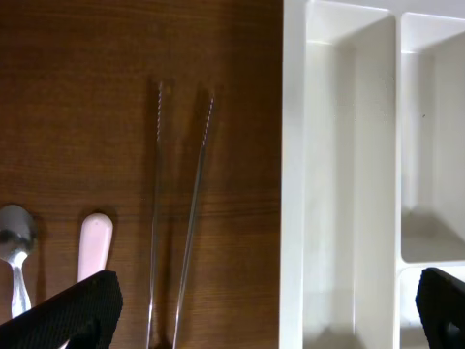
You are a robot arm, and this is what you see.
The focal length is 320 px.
Compute the distance from the fingertips to the spoon at (13, 233). Measure in m. Answer: 0.233 m in a straight line.
Along the line the hand is pointing, how far ahead of the fingertips does the thin metal utensil at (204, 142) lie? Measure in m. Answer: 0.176 m ahead.
Which way is the thin metal utensil at (204, 142), left or right of the gripper jaws? Answer: Left, that's it.
